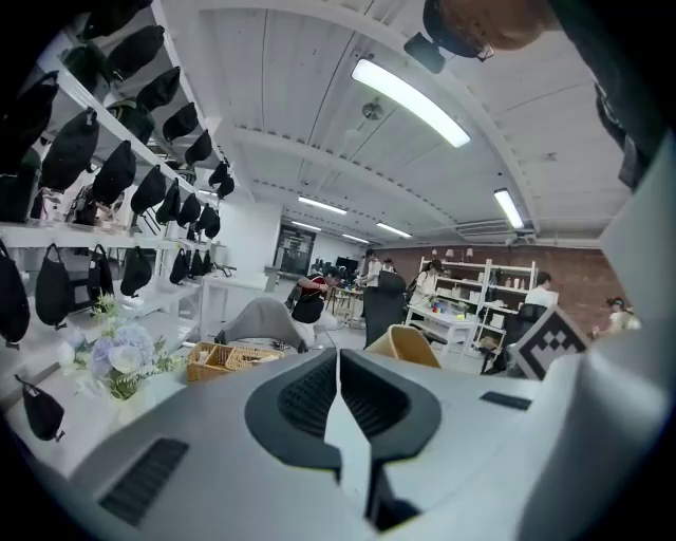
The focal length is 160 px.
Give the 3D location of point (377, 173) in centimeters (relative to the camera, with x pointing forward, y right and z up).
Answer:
(260.7, 74.2, 176.3)

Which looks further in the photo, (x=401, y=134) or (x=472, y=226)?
(x=472, y=226)

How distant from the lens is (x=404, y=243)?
487.4 cm

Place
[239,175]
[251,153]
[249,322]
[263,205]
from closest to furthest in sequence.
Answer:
[249,322] → [251,153] → [239,175] → [263,205]

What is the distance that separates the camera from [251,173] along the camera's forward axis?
3315 millimetres

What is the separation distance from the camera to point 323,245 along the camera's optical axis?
512.3 cm

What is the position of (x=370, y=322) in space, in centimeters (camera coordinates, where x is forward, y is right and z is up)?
(109.9, 23.8, -37.9)

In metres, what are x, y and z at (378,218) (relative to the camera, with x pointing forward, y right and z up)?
(4.616, 1.262, 1.576)

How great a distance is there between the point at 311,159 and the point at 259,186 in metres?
2.432

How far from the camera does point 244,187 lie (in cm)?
360.2

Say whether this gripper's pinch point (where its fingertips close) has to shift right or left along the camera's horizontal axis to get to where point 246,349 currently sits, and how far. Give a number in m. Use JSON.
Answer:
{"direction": "left", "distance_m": 0.328}

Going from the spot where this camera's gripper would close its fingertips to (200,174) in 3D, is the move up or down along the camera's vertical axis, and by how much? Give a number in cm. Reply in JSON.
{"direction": "up", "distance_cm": 116.1}

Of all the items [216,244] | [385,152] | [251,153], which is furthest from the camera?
[216,244]

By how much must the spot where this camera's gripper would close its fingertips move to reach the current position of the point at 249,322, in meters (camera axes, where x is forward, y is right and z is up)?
(0.816, -0.570, -0.287)

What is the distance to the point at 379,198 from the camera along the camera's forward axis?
3471mm

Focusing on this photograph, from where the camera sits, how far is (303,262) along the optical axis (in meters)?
5.183

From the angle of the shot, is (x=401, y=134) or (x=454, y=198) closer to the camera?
(x=401, y=134)

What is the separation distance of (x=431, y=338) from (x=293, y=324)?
105.5 centimetres

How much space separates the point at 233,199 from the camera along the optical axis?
437.5 cm

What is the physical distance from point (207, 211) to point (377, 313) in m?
1.665

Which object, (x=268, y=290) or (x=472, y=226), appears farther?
(x=268, y=290)

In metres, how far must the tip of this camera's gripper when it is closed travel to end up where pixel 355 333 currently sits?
2.991

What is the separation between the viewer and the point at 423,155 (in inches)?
71.94

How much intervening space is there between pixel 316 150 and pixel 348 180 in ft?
3.238

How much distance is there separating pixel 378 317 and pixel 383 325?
0.095 meters

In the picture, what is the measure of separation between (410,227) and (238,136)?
15.535 ft

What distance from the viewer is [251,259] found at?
4.920 metres
